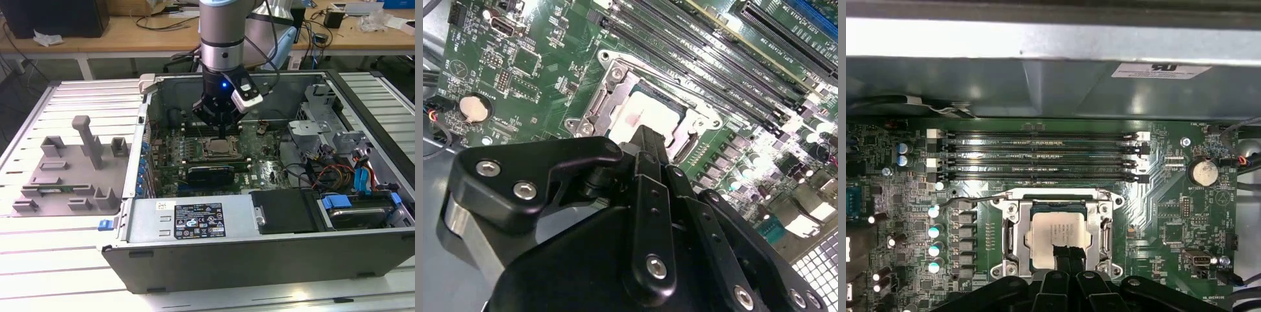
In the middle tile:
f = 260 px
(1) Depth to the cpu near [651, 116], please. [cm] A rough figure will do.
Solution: 18cm.
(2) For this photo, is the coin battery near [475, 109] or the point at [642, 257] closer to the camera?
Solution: The point at [642, 257].
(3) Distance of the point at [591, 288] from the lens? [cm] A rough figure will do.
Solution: 6cm.
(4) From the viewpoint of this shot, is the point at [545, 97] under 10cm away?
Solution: No.
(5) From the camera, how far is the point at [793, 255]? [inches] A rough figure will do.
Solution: 8in.
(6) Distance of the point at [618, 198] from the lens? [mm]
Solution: 111mm.
